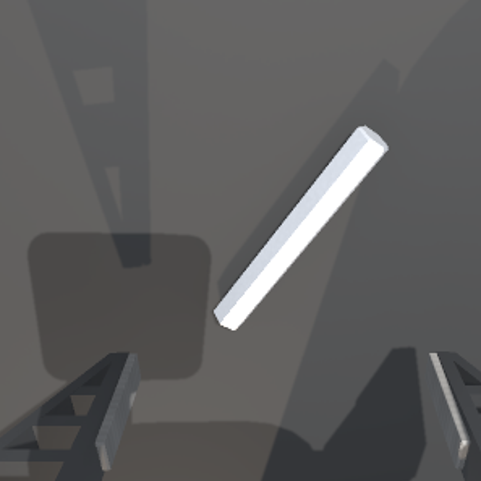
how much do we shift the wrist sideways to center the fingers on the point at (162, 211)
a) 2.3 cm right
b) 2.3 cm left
b) 2.3 cm left
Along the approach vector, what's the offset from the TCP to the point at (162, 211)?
0.7 cm
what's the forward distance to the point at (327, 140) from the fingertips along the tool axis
0.7 cm
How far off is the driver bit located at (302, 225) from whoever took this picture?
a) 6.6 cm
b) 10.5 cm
b) 10.5 cm
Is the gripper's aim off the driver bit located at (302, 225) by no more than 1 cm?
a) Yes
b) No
b) No
